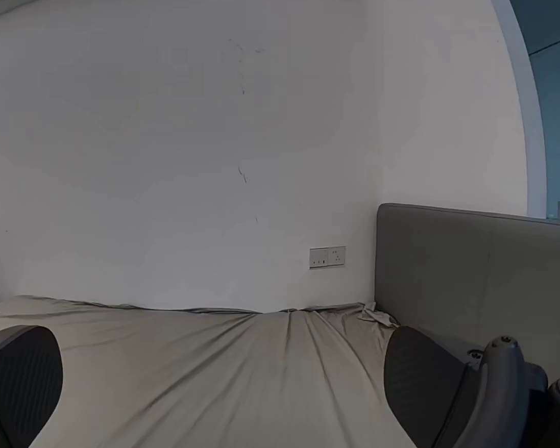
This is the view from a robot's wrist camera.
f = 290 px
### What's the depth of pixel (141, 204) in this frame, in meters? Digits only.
1.267

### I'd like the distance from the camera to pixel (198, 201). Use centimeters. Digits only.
130.5

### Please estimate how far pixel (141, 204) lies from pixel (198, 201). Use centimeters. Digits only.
28.2

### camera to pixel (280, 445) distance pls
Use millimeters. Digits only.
577

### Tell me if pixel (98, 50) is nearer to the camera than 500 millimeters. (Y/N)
N

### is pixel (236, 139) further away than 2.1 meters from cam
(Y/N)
N

